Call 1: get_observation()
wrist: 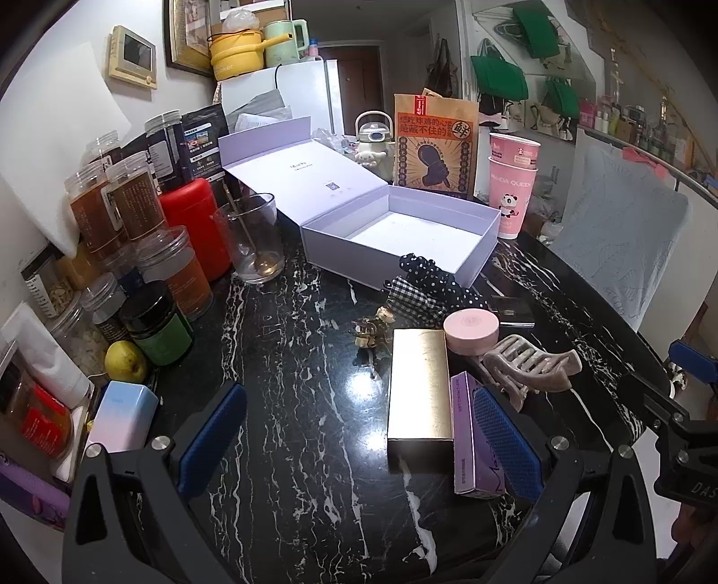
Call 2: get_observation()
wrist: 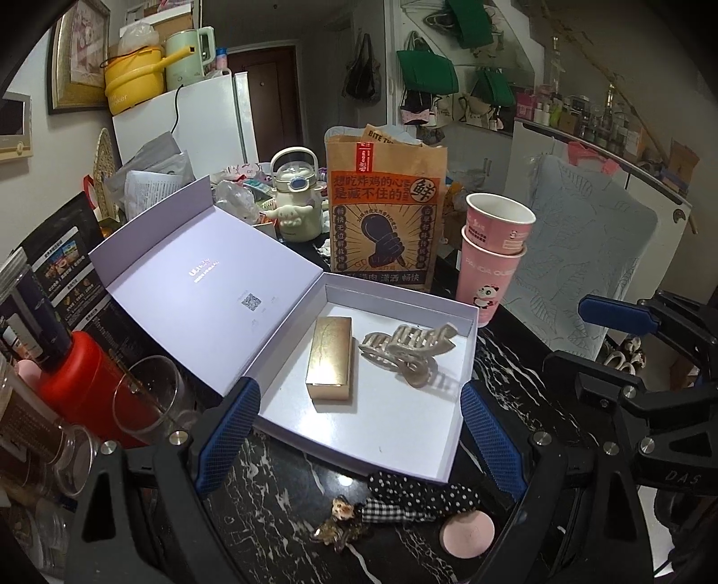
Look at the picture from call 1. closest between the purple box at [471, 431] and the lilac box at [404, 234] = The purple box
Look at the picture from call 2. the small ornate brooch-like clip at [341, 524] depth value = 7.1 inches
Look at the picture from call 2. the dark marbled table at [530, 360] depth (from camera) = 12.9 inches
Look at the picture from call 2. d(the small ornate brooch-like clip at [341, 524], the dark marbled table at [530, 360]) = 12.4 inches
